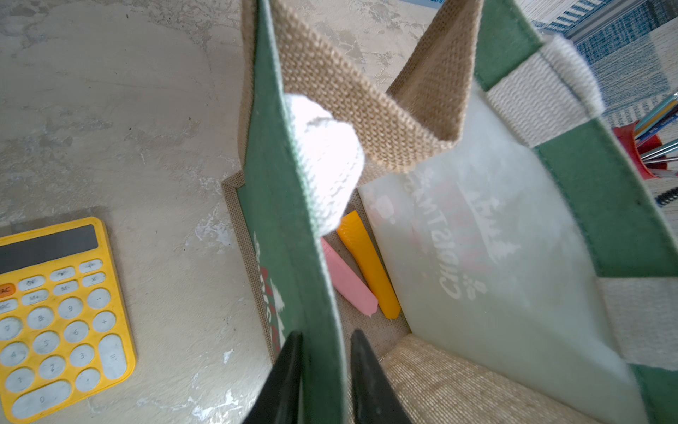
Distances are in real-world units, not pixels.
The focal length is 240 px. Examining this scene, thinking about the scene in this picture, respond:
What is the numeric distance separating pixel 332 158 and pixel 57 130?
12.42 inches

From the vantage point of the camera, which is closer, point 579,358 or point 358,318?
point 579,358

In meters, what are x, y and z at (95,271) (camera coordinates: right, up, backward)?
(-0.206, -0.055, -0.210)

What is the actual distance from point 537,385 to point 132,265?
340mm

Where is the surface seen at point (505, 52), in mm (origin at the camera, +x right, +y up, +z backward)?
(91, 73, -121)

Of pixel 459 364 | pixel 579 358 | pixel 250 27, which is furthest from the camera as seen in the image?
pixel 459 364

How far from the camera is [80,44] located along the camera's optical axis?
0.829ft

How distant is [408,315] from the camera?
28.5 centimetres

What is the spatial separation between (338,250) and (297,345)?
0.219 m

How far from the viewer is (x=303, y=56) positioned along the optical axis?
70 millimetres

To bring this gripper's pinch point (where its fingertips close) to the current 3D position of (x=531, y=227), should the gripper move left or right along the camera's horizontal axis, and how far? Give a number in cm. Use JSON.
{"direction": "right", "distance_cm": 12.4}

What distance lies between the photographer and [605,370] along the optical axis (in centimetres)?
12.3

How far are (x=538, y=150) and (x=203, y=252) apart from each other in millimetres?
286

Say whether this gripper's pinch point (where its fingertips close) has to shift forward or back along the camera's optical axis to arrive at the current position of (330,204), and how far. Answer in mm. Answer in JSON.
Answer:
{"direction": "back", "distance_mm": 23}

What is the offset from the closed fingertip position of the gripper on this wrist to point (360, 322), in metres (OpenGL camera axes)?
(0.039, -0.083, -0.194)

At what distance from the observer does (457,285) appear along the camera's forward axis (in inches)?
8.06

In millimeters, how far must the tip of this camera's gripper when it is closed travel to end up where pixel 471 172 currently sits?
143

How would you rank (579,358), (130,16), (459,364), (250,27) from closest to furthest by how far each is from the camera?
(250,27), (579,358), (459,364), (130,16)

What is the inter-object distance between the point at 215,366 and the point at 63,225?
18.3 cm

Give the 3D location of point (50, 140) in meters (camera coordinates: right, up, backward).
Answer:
(-0.268, 0.059, -0.229)

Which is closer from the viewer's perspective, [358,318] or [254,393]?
[254,393]

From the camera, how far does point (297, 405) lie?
78 millimetres

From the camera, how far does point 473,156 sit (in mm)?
161

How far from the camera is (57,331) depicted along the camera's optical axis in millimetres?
196

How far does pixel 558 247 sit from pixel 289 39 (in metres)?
0.171

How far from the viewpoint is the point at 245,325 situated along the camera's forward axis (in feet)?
0.830
